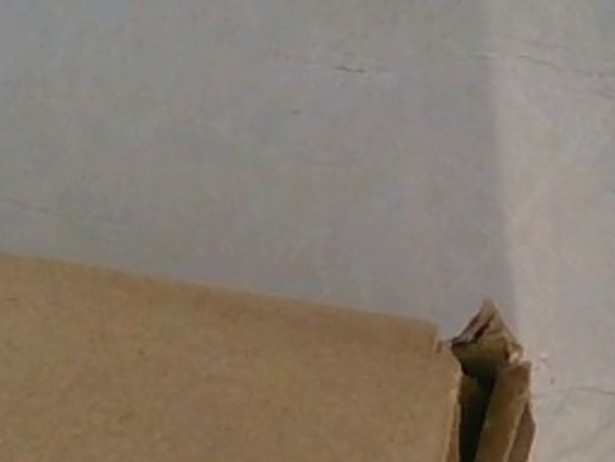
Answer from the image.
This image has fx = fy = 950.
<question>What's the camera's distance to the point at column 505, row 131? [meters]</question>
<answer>approx. 0.256 m</answer>
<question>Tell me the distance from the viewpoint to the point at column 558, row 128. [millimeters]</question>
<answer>approx. 252 mm</answer>
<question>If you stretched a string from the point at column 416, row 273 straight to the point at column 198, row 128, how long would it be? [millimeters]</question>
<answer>approx. 78 mm</answer>
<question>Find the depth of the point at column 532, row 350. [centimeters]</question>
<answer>approx. 24.6 cm</answer>
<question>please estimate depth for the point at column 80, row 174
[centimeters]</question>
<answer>approx. 29.2 cm</answer>
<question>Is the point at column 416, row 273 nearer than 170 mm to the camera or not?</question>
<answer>no</answer>
